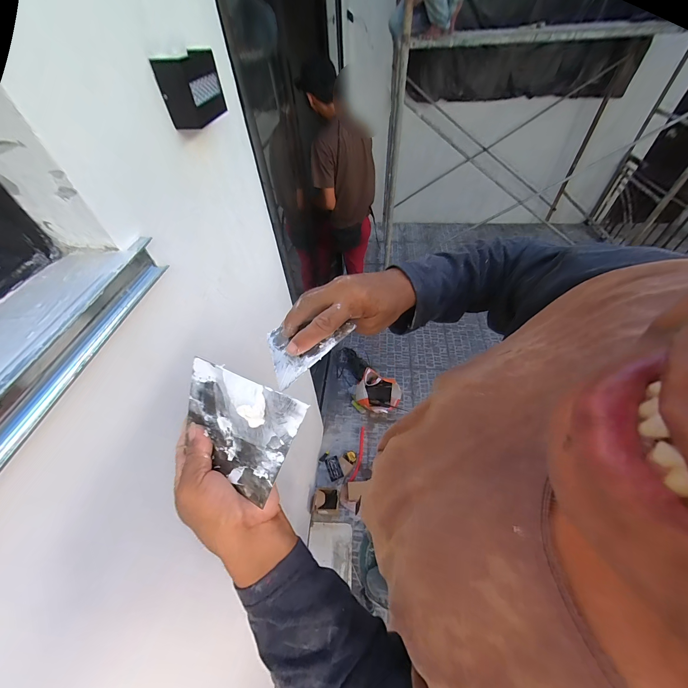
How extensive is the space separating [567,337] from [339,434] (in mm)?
2063

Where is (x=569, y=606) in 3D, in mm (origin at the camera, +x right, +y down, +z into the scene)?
(106, 124, 137)

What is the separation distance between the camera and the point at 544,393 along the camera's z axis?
0.697ft

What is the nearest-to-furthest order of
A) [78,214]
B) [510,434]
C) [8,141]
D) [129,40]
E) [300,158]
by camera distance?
[510,434] < [8,141] < [78,214] < [129,40] < [300,158]

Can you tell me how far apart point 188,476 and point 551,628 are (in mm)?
257

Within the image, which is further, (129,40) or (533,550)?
(129,40)

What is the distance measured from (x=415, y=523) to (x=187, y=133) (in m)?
0.63

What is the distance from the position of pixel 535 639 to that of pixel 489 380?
18.1cm

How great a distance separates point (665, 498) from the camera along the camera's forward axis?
6.6 cm

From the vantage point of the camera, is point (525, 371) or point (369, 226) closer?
point (525, 371)

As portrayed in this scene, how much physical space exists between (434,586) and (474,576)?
5.0 cm

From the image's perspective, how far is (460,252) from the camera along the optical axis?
379 millimetres

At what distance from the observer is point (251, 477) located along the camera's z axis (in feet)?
0.82

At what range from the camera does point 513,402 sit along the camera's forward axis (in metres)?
0.24

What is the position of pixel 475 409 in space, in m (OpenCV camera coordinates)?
(0.124, 0.062, 0.274)

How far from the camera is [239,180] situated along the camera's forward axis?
2.278ft

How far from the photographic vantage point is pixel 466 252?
0.38m

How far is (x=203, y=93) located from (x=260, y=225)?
379mm

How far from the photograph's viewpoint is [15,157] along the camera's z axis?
0.959 feet

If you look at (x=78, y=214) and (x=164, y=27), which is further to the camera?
(x=164, y=27)

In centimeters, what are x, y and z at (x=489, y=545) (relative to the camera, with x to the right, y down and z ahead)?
(9.5, 13.1, 18.9)

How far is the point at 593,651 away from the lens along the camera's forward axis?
12.6 centimetres

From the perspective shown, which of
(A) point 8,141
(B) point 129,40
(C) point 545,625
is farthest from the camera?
(B) point 129,40
